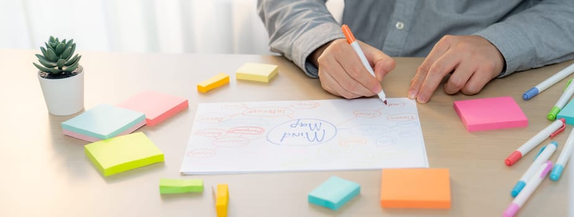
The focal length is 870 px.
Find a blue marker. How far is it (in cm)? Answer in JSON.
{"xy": [535, 167], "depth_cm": 87.0}
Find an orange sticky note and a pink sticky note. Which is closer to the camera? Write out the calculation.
Orange sticky note: pixel (415, 188), depth: about 84.0 cm
Pink sticky note: pixel (490, 113), depth: about 98.9 cm
Depths: 84.0 < 98.9
Answer: orange sticky note
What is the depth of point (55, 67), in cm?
102.0
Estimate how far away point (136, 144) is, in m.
0.94
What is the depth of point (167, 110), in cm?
102.1
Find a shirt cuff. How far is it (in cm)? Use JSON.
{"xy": [509, 46], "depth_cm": 110.9}
